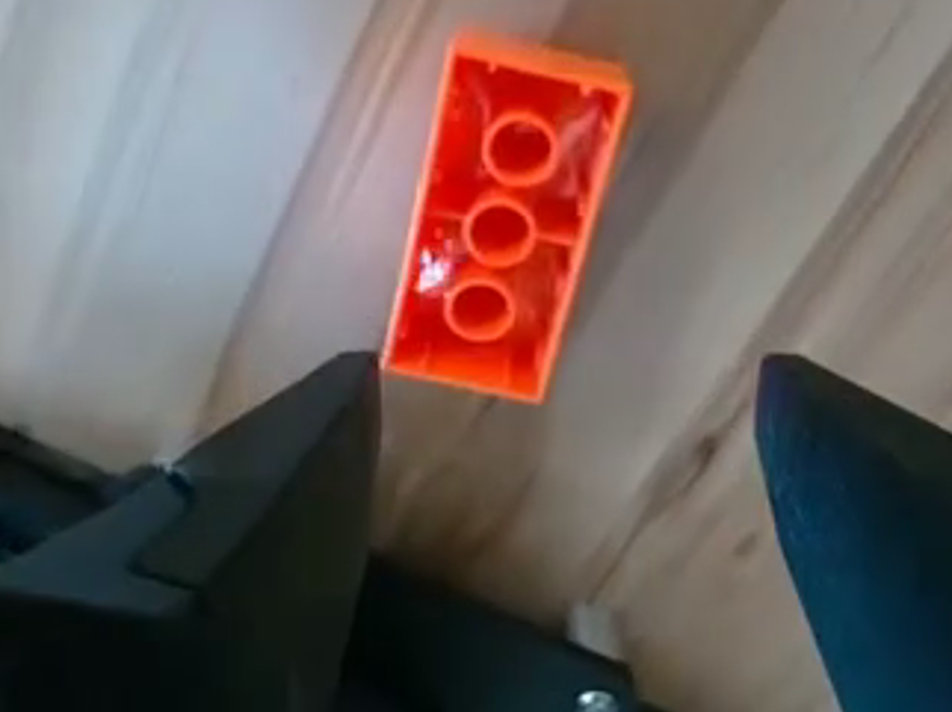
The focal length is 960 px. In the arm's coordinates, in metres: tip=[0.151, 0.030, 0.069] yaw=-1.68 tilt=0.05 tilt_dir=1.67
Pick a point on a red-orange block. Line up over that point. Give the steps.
Red-orange block: pixel (507, 223)
Going straight down, the gripper lands at: (573, 211)
Gap right in the picture ≈ -0.012 m
Gap up in the picture ≈ -0.003 m
Picture right, in the arm's axes = (cos(yaw), sin(yaw)) = (cos(-1.68), sin(-1.68)) = (-0.109, -0.994)
Picture up, in the arm's axes = (-sin(yaw), cos(yaw)) = (0.994, -0.109)
Move = gap right × picture right + gap up × picture up = -0.012 × (-0.109, -0.994) + (-0.003) × (0.994, -0.109) = (-0.002, 0.012) m
Target = tip + move = (0.151, 0.030) + (-0.002, 0.012) = (0.149, 0.042) m
Length of the move = √((-0.002)² + 0.012²) = 0.012 m
Lined up to begin with (within 0.02 m)? 0.012 < 0.02, so yes
